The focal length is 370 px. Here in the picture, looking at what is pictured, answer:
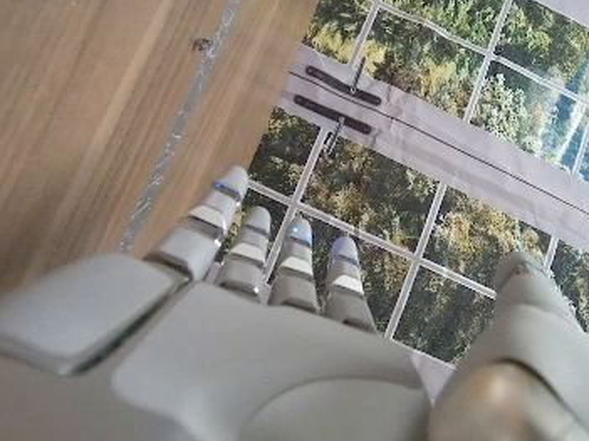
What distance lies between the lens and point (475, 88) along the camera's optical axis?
553 millimetres

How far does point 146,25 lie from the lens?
22.2cm

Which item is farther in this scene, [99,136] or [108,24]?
[99,136]

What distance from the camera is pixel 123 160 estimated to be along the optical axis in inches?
9.94

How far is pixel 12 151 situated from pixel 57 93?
0.030 m

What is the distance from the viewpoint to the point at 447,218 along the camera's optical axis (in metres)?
0.538

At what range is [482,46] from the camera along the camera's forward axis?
559 mm

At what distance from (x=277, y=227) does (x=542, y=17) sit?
21.20 inches

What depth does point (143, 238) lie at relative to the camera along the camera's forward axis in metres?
0.325

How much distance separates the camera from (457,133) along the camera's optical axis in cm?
54.7

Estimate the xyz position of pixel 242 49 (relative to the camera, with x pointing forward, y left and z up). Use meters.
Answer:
(0.364, 0.045, 0.149)

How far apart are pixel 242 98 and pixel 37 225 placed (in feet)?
0.843

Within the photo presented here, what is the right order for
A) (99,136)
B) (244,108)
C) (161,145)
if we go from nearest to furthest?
(99,136) → (161,145) → (244,108)

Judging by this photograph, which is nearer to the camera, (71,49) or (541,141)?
(71,49)

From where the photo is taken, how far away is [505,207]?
535 millimetres

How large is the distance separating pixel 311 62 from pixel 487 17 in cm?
29.9

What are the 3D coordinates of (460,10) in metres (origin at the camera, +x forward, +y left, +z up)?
(0.568, -0.272, 0.316)

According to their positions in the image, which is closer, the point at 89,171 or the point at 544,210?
the point at 89,171

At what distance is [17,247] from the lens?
0.199 meters

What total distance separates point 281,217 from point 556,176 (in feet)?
1.439

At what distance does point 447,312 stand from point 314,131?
321 mm

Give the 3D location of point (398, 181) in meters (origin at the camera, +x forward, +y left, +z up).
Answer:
(0.547, -0.161, 0.054)

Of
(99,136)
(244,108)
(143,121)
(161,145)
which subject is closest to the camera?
(99,136)
